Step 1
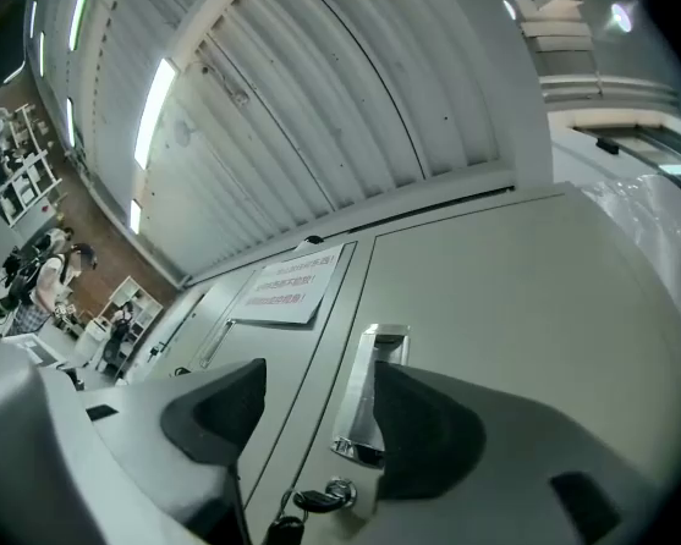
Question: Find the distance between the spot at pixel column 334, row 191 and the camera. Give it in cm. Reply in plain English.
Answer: From where the picture was taken, the spot at pixel column 334, row 191 is about 137.5 cm away.

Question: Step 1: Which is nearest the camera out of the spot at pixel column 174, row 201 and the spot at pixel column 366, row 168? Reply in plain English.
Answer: Checking the spot at pixel column 174, row 201 against the spot at pixel column 366, row 168, the one with less depth is the spot at pixel column 366, row 168.

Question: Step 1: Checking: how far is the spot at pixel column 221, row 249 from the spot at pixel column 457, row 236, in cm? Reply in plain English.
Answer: The direct distance between the spot at pixel column 221, row 249 and the spot at pixel column 457, row 236 works out to 292.8 cm.

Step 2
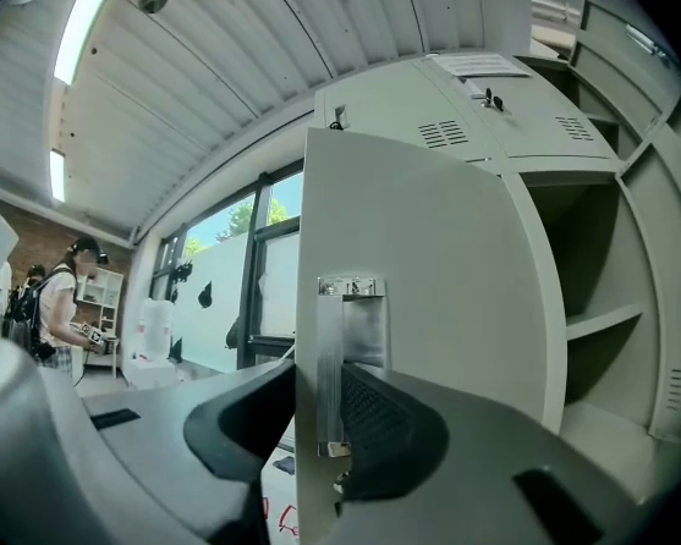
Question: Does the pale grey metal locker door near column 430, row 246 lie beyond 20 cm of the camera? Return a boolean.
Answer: False

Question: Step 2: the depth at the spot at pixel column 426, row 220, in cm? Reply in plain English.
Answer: In camera coordinates, the spot at pixel column 426, row 220 has a depth of 13.8 cm.

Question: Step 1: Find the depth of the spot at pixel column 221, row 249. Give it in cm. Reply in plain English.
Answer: The distance from the camera to the spot at pixel column 221, row 249 is 240.6 cm.

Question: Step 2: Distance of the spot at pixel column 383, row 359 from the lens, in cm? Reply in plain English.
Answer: In camera coordinates, the spot at pixel column 383, row 359 has a depth of 12.2 cm.

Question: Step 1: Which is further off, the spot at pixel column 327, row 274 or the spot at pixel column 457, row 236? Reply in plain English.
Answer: As for the spot at pixel column 327, row 274 and the spot at pixel column 457, row 236, the farther away is the spot at pixel column 327, row 274.

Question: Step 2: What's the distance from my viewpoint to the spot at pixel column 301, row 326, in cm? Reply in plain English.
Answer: The estimated depth of the spot at pixel column 301, row 326 from the camera is 11.1 cm.

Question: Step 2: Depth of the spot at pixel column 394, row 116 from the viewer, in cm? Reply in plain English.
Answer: The spot at pixel column 394, row 116 sits 28.6 cm from the camera.

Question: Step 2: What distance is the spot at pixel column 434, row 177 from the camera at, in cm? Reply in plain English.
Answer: The spot at pixel column 434, row 177 is at a depth of 15.2 cm.

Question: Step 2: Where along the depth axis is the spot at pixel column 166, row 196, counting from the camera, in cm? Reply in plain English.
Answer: From the lens, the spot at pixel column 166, row 196 is about 187.2 cm away.

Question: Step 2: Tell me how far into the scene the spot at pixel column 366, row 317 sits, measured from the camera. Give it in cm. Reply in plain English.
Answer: The scene depth at the spot at pixel column 366, row 317 is 12.4 cm.

